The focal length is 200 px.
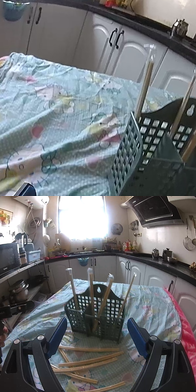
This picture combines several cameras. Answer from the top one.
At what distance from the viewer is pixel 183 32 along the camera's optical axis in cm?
122.3

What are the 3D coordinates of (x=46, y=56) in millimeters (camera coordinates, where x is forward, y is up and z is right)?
(1542, 335, -410)

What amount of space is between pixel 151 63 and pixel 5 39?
1.325 m

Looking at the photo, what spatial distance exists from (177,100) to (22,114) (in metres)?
0.282

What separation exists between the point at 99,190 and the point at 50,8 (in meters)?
1.364

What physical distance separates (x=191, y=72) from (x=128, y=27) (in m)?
0.505

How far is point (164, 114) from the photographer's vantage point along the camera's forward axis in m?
0.267

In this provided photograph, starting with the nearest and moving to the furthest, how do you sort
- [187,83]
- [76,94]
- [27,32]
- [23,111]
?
[23,111]
[76,94]
[187,83]
[27,32]

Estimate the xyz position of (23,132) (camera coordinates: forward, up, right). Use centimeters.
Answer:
(32.2, -5.5, -12.7)

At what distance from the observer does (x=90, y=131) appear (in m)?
0.379

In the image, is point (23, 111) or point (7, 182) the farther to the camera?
point (23, 111)

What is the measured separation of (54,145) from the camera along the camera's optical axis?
0.324 metres

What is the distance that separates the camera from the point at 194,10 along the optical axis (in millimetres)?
1337

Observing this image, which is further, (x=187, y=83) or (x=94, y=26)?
(x=94, y=26)

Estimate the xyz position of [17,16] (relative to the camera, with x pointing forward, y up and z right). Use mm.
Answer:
(1180, 550, -528)

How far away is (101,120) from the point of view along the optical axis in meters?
0.429

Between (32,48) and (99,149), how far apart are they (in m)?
1.280

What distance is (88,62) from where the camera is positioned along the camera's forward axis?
4.975ft

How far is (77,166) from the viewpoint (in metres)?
0.298

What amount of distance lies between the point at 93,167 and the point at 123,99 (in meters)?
0.272

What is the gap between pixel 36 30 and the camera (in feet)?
4.498

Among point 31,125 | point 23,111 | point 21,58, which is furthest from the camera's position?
point 21,58

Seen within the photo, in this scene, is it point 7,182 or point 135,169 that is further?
point 7,182
